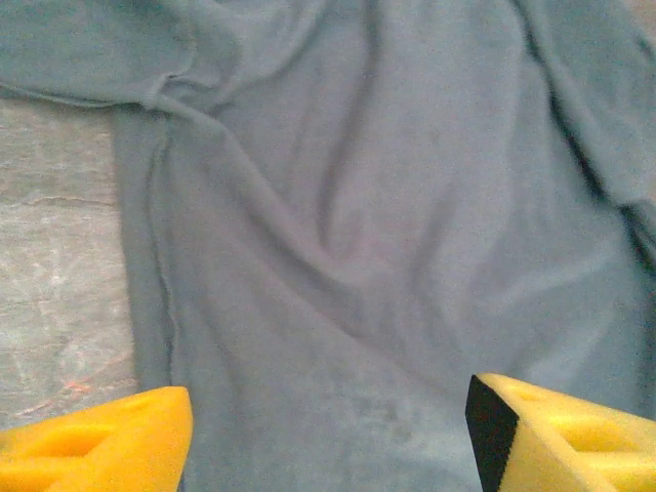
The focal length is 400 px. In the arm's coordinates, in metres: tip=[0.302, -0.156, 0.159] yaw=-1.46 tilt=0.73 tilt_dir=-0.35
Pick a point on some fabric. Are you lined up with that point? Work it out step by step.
Fabric: at (383, 199)
Spot straight below the gripper: (236, 355)
Gap right in the picture: about 0.098 m
Gap up in the picture: about 0.101 m
Picture right, in the arm's axes = (cos(yaw), sin(yaw)) = (cos(-1.46), sin(-1.46)) = (0.111, -0.994)
Picture up, in the arm's axes = (-sin(yaw), cos(yaw)) = (0.994, 0.111)
Move = gap right * picture right + gap up * picture up = 0.098 * (0.111, -0.994) + 0.101 * (0.994, 0.111) = (0.111, -0.086) m
New position = tip + move = (0.302, -0.156) + (0.111, -0.086) = (0.413, -0.242) m
Length of the move = sqrt(0.111^2 + (-0.086)^2) = 0.140 m
Lined up (within 0.02 m)? 0.140 >= 0.02, so no
